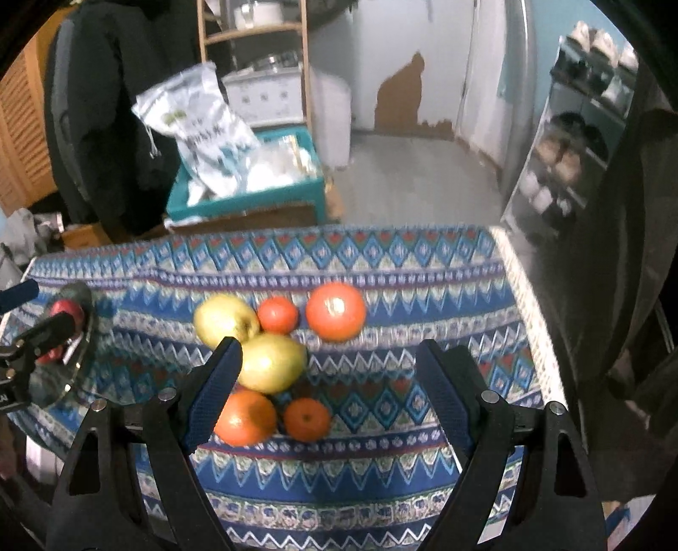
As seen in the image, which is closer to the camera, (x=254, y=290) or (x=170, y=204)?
(x=254, y=290)

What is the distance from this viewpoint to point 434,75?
1128mm

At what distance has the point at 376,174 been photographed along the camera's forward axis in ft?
3.80

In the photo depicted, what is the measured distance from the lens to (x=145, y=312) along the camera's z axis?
0.956 feet

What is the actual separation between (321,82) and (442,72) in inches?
35.19

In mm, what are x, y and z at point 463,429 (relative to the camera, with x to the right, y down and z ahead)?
(41, 47, 62)

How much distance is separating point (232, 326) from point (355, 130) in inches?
61.52

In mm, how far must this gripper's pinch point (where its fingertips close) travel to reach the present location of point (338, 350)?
174

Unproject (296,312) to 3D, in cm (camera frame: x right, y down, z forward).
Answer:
(-3.5, 4.3, 29.2)

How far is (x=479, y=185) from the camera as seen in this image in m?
1.14

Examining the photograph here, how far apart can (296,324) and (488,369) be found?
241 millimetres

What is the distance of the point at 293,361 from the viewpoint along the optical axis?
23.8cm

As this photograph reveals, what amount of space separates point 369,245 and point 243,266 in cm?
17.7

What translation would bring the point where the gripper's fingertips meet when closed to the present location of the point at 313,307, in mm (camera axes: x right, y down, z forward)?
(-16, -1, 147)

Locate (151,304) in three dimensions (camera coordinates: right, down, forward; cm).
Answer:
(-24.4, 4.2, 30.0)

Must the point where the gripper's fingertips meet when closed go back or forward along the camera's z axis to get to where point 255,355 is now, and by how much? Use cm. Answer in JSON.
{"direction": "forward", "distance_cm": 10.0}

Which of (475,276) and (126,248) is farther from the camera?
(126,248)

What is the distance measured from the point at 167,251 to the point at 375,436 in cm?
38.0

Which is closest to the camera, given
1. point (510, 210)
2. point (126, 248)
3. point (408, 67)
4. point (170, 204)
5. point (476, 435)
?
point (476, 435)

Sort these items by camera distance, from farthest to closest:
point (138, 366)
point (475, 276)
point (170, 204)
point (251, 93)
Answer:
point (251, 93) > point (170, 204) > point (475, 276) > point (138, 366)

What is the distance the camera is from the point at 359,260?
1.154ft

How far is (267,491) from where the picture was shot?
0.18 meters

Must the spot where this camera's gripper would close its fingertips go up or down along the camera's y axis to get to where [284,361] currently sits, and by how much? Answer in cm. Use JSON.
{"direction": "down", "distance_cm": 4.5}

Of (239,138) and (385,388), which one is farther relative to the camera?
(239,138)

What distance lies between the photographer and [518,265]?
1.049 feet

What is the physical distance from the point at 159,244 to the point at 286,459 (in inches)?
14.17

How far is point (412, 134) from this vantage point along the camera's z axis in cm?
147.6
